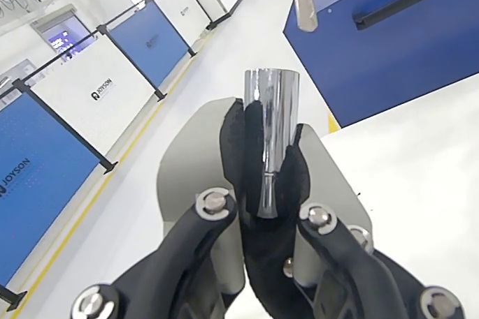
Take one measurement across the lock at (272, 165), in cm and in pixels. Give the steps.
True span: about 5.2 cm
Endpoints: (272, 68), (272, 218)
Span in the image = 218 - 68 = 150 px
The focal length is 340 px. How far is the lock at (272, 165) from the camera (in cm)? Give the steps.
Depth = focal length * true span / span in the image = 340 * 5.2 / 150 = 11.8 cm
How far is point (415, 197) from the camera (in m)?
0.466
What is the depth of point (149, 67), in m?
4.615
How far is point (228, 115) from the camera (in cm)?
11.9
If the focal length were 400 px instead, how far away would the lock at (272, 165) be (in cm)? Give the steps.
Depth = focal length * true span / span in the image = 400 * 5.2 / 150 = 13.9 cm
